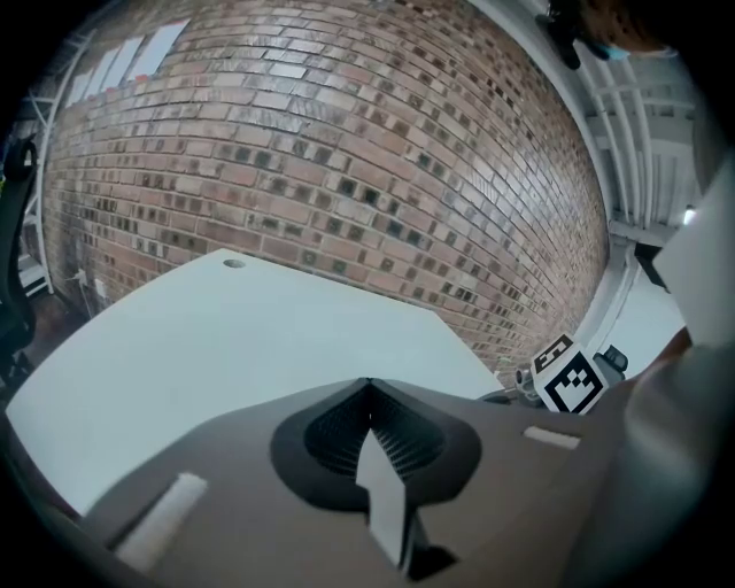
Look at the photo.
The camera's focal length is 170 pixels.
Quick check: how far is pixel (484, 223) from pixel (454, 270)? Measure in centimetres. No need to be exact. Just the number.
23

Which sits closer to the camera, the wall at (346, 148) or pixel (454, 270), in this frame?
wall at (346, 148)

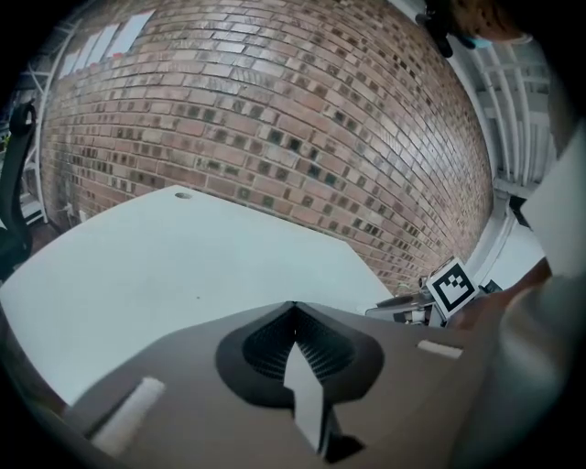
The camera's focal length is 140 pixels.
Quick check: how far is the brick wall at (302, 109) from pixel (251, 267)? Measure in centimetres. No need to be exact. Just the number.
55

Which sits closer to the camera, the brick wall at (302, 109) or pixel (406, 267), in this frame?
brick wall at (302, 109)

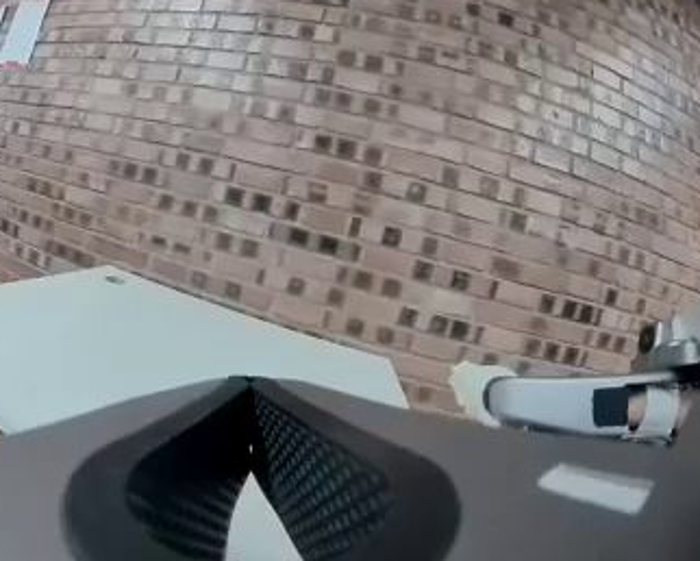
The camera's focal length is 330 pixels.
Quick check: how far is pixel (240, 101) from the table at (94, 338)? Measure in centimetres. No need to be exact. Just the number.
67

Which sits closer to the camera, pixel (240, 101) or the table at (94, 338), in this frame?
table at (94, 338)

